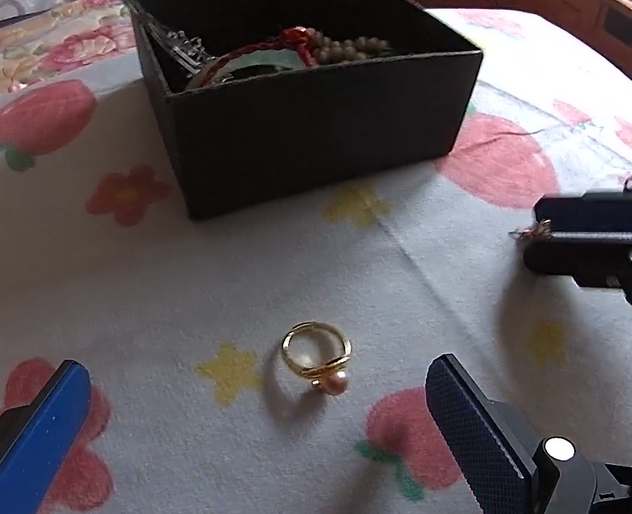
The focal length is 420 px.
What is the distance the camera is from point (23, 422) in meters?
0.072

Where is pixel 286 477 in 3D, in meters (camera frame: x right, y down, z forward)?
(-0.007, 0.062, 0.107)

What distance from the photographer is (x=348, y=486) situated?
107 millimetres

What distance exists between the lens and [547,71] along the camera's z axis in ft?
0.916

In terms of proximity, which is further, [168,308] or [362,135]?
[362,135]

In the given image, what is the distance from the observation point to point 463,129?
0.211 meters

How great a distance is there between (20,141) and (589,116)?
365mm

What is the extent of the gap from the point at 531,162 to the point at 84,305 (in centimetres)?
21.9

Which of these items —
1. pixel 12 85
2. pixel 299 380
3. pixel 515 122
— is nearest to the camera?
pixel 299 380

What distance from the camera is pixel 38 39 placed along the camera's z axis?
845 millimetres

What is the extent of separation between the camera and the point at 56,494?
9.2 cm

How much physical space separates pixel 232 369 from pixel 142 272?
0.162 ft

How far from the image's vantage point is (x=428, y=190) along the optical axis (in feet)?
0.587

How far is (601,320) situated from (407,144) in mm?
113

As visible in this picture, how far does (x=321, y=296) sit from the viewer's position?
0.143 metres

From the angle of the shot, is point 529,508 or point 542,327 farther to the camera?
point 542,327

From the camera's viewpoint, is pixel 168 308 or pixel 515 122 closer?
pixel 168 308

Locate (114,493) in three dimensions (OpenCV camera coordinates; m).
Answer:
(-0.055, 0.068, 0.097)

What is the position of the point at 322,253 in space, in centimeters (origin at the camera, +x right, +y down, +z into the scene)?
(0.2, -0.1, 15.4)

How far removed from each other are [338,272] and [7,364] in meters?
0.122

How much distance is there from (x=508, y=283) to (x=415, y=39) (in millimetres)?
121

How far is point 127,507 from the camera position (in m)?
0.095

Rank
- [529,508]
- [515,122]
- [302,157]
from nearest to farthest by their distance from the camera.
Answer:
[529,508], [302,157], [515,122]
